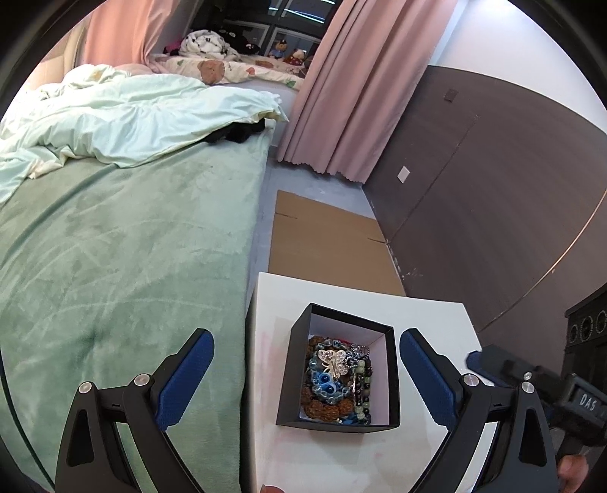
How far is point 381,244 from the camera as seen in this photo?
1.325 metres

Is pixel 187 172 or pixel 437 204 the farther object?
pixel 437 204

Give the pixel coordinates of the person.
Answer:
(573, 467)

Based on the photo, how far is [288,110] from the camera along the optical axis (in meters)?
1.300

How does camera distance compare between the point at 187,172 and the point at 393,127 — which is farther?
the point at 393,127

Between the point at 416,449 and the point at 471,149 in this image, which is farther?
the point at 471,149

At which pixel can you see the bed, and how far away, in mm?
(125, 243), 249 mm

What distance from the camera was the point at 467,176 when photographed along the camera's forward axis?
0.804m

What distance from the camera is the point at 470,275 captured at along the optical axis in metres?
0.748

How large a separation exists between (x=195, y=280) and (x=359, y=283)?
0.863 metres

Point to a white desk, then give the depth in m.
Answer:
(429, 322), 0.361 m

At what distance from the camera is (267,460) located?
0.516ft

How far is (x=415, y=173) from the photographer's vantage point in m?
1.166

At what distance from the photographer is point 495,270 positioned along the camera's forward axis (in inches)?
24.99

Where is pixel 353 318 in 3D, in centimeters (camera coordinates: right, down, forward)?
(5.1, 5.8, 23.8)

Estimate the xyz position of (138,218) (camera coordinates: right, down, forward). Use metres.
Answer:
(-0.252, -0.069, 0.284)

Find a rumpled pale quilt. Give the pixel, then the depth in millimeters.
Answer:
(133, 118), 390 millimeters

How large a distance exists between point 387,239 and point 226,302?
1253 millimetres

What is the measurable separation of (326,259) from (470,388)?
1.012 metres

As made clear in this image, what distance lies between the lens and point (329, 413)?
190 millimetres

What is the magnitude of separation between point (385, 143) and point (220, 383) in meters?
1.710
